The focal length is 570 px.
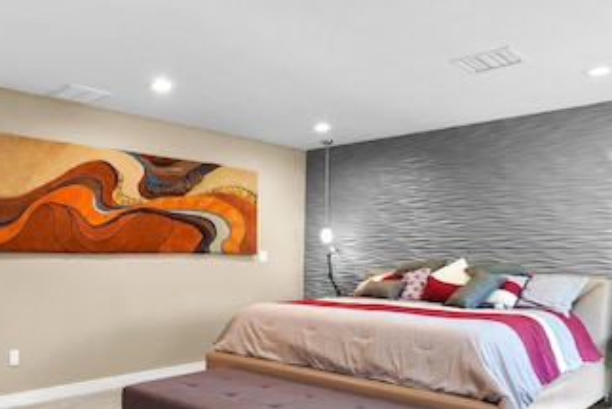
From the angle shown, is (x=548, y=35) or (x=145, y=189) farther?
(x=145, y=189)

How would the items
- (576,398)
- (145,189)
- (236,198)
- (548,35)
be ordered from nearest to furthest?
(548,35) < (576,398) < (145,189) < (236,198)

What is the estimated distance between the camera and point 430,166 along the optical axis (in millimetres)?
6012

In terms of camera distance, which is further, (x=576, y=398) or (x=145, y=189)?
(x=145, y=189)

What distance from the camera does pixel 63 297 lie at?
4.37 m

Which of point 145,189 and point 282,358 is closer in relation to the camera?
point 282,358

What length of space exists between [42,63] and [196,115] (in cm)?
171

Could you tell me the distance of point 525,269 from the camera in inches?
209

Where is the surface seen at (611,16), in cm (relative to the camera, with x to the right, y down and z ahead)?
(153, -95, 337)

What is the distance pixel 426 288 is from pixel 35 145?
3477mm

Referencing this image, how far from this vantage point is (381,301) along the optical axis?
512 centimetres

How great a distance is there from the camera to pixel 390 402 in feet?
10.9

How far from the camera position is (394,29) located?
3.40 metres

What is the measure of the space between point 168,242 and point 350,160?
2367mm

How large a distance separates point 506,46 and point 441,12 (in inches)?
28.9

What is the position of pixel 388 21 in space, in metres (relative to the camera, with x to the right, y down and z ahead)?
(0.41, -0.97, 3.29)

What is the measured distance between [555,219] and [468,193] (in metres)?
0.77

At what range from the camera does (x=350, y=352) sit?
144 inches

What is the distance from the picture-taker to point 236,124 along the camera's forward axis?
18.2 feet

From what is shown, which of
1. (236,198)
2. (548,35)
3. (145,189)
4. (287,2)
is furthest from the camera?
(236,198)

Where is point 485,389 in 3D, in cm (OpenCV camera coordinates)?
(91, 97, 315)

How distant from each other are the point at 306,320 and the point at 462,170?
2.58 meters

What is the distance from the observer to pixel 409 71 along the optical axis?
4154 millimetres
